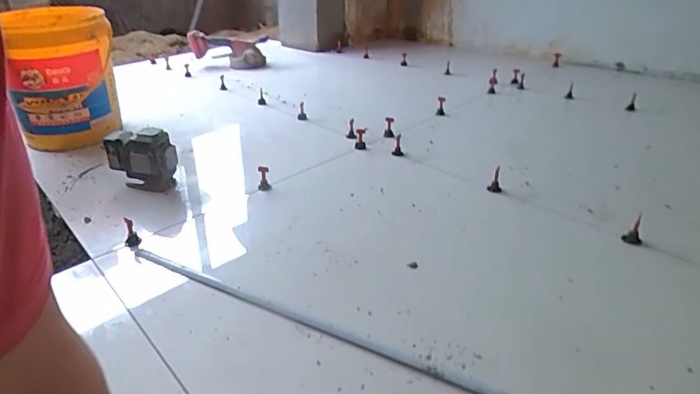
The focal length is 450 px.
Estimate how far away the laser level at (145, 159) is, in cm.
106.2
